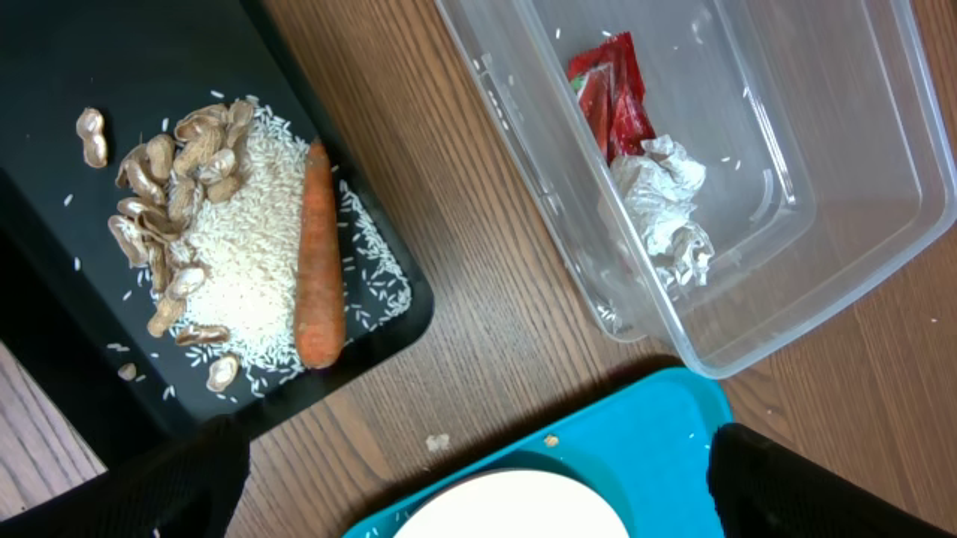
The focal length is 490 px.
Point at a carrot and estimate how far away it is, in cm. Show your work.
Position in the image: (320, 301)
Edges: (319, 144), (319, 366)
Size in the image = 366 - 144 = 222 px
Physical size: about 12.4 cm
Depth = focal length * physical size / size in the image = 490 * 12.4 / 222 = 27.4 cm
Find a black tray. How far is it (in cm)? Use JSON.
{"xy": [130, 59], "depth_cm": 25.4}
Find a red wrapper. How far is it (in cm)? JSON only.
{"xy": [606, 81], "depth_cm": 29.0}
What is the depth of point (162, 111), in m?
0.26
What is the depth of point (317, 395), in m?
0.29
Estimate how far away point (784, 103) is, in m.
0.33
